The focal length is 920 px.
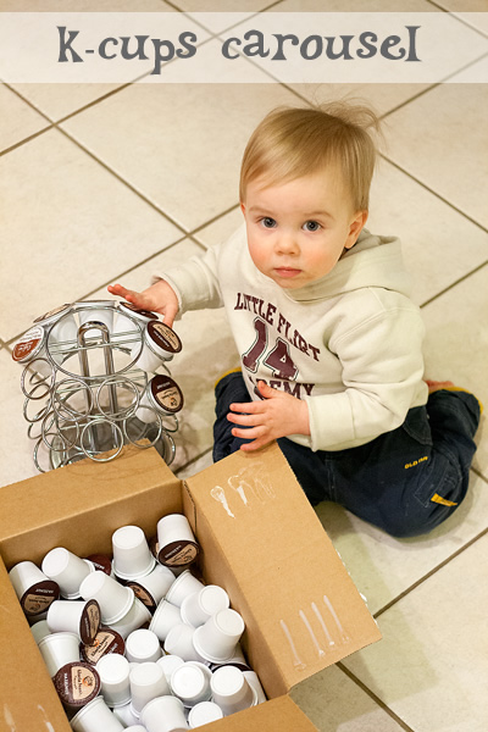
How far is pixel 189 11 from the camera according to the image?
1.82 m

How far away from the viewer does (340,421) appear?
1.05m

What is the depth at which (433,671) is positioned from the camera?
3.65ft

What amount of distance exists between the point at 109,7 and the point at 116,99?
26 cm

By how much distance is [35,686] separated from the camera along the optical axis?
2.80 ft

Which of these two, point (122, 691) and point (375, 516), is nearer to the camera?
point (122, 691)

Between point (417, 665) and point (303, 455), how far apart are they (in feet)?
0.96

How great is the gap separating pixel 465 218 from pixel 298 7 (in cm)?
62

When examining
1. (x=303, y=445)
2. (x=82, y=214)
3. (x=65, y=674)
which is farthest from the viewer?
(x=82, y=214)

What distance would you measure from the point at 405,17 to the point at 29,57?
744 mm

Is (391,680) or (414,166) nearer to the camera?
(391,680)

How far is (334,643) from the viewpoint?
0.91 meters

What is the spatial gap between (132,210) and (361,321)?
633 millimetres

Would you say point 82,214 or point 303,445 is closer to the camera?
point 303,445

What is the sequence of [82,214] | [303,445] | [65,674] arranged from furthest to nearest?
[82,214]
[303,445]
[65,674]

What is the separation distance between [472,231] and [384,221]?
0.48ft

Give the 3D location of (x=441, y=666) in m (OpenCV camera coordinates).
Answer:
(0.24, 0.37, 1.12)

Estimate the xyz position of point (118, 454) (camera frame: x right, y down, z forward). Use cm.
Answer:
(-14, 10, 104)

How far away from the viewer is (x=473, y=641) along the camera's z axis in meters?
1.14

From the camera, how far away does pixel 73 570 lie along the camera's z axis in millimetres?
1019

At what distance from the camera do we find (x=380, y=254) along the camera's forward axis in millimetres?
1051

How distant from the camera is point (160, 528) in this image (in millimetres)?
1050

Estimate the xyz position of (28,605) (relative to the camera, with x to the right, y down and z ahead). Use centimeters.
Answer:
(-23, 26, 100)
